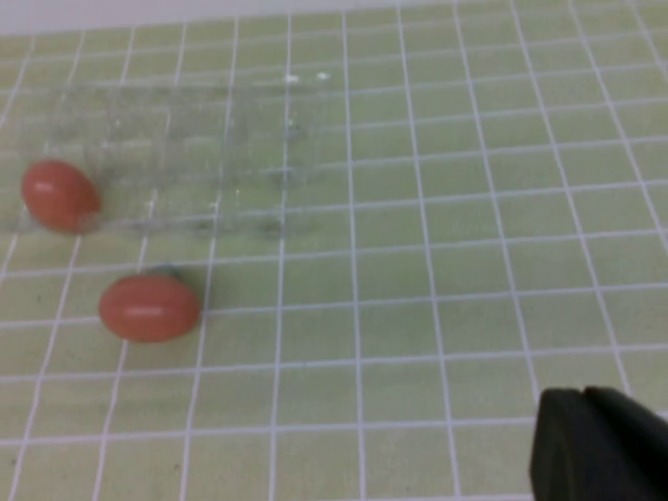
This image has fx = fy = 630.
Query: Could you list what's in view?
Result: Reddish oval objects, a clear see-through item, a green gridded surface, a dark gripper part
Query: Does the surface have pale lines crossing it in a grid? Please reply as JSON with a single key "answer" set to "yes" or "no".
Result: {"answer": "yes"}
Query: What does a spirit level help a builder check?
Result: Whether a surface is level or upright
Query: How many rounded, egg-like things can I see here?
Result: Two
Query: is the camera less than 10 in away from the tray at x=210, y=146
(Y/N)
Result: N
